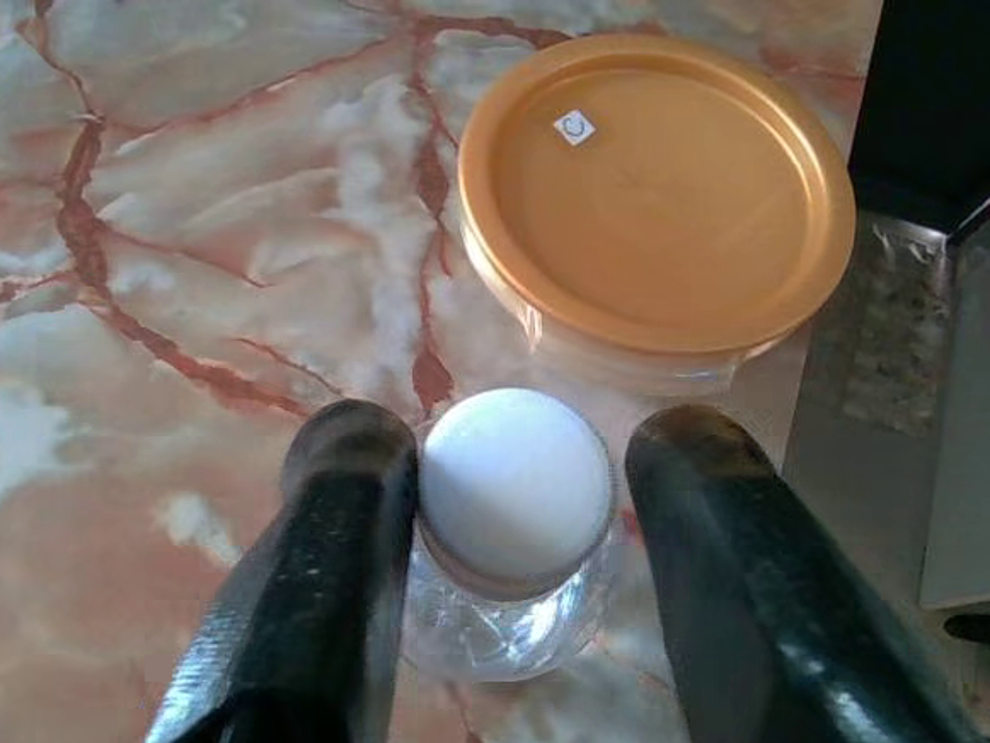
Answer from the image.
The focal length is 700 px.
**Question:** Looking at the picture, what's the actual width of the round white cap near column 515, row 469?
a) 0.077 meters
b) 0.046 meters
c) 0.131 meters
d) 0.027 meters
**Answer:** d

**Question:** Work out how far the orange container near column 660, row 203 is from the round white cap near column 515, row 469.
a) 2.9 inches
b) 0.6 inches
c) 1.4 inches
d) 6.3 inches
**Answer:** d

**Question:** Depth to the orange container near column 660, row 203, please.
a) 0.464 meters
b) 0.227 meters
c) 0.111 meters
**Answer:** b

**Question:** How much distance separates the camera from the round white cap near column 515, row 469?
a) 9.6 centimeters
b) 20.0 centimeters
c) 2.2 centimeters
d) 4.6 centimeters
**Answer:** a

